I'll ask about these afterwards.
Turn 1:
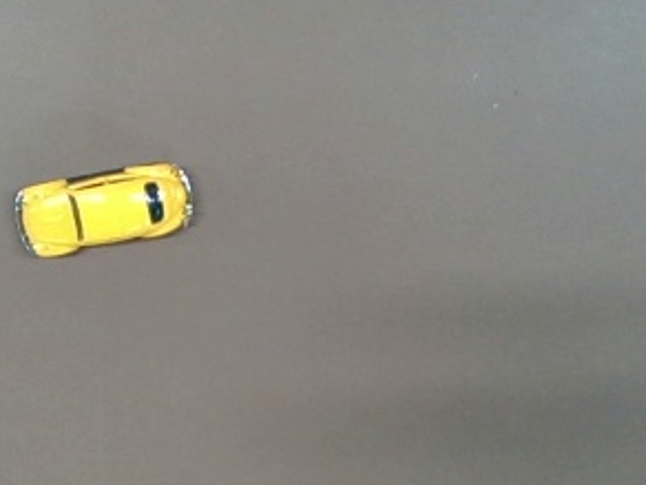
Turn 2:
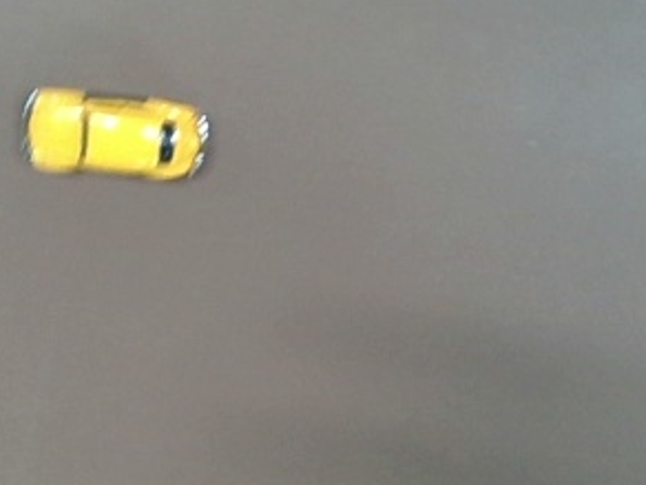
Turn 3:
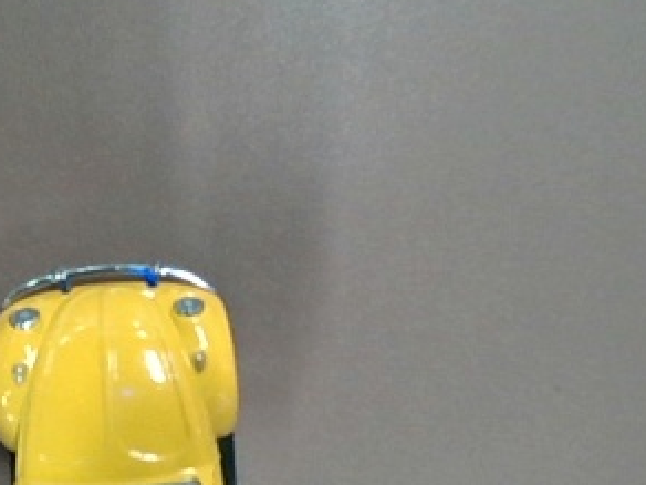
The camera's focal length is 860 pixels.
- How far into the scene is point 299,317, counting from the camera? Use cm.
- Approximately 18 cm.
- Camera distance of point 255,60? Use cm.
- Approximately 18 cm.
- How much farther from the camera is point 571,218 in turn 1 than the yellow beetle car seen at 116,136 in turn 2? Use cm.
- 10 cm.
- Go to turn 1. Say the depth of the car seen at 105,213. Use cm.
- Approximately 52 cm.
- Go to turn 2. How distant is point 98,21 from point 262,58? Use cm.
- Approximately 10 cm.
